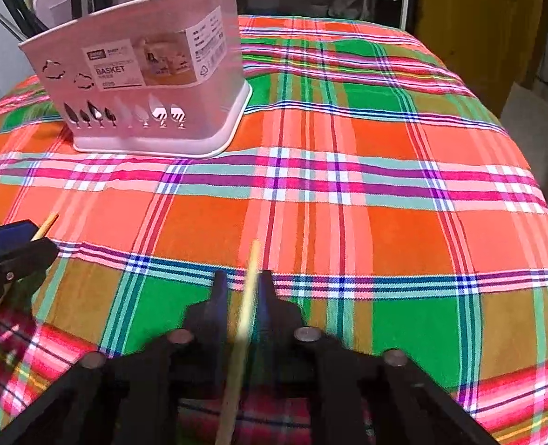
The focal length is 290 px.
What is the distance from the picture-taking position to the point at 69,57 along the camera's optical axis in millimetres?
121

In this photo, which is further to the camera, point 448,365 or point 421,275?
point 421,275

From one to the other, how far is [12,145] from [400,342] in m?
0.371

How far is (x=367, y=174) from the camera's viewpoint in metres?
0.163

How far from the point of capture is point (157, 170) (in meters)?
0.172

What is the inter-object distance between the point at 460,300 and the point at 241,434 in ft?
0.372

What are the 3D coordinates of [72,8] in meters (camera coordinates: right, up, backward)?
(-0.104, 0.116, -0.092)

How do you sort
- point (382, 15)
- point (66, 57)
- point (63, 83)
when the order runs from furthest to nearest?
point (382, 15)
point (63, 83)
point (66, 57)

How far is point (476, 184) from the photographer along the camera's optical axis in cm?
15.2

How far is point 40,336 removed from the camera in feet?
0.352

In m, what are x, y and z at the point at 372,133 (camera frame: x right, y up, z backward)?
(0.070, 0.060, -0.184)

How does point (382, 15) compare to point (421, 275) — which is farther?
point (382, 15)

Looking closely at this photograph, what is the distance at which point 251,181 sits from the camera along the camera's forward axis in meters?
0.163

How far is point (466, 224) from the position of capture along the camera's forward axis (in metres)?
0.137

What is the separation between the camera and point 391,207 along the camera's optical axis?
0.148 m

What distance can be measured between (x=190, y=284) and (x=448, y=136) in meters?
0.201

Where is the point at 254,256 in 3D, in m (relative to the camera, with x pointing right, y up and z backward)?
(-0.009, -0.016, -0.136)

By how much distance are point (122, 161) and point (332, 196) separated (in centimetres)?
14.4

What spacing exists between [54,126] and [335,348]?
0.986 ft

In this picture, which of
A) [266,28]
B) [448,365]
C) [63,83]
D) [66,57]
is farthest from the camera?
[266,28]

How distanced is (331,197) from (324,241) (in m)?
0.029

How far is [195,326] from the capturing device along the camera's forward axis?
0.086 meters

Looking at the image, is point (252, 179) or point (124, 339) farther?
point (252, 179)
